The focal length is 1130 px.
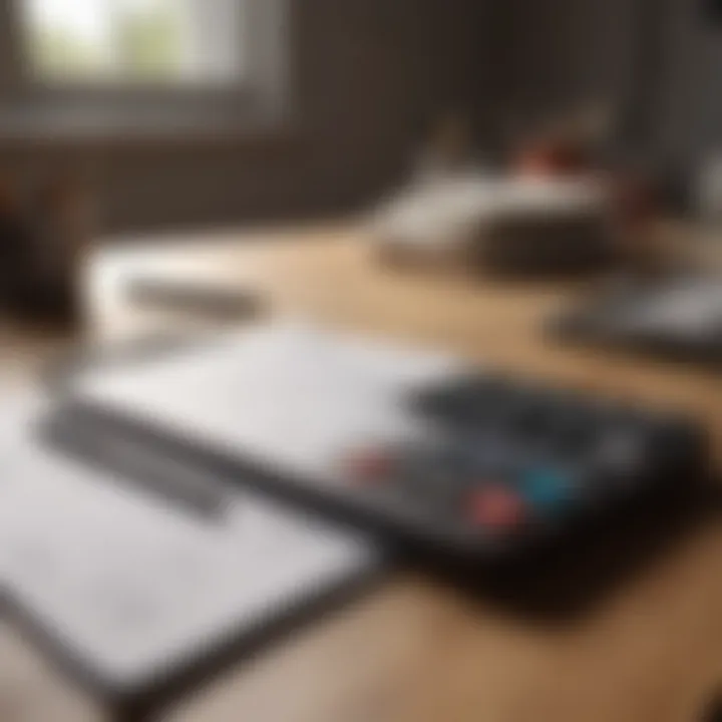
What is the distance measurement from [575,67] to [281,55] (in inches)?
26.4

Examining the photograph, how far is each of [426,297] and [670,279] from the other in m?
0.26

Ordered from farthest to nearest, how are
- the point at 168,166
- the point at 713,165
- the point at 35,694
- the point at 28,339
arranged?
the point at 168,166, the point at 713,165, the point at 28,339, the point at 35,694

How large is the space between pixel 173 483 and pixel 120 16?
1820 mm

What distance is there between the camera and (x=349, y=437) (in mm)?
625

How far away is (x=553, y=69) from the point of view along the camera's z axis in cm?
253

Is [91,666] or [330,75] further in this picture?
[330,75]

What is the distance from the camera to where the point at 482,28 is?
102 inches

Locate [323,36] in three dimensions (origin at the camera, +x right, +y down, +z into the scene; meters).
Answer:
(-0.08, -0.66, 2.30)

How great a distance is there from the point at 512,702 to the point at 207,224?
194 centimetres

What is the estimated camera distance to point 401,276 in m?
1.20

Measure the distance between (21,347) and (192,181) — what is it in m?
1.38

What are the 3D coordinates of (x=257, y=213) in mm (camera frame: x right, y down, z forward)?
(-214, -306, 2344)

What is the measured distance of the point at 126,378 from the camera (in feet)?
2.48

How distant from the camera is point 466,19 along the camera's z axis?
2.56 metres

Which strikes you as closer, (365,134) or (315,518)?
(315,518)

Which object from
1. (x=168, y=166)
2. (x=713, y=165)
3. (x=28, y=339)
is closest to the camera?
(x=28, y=339)

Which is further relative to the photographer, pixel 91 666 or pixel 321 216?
pixel 321 216

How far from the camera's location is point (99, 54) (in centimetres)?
220

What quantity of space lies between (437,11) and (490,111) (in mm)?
248

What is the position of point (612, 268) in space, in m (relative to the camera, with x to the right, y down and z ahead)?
(0.28, -0.10, 1.26)

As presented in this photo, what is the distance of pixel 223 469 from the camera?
1.99 feet

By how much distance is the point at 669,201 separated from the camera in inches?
68.1
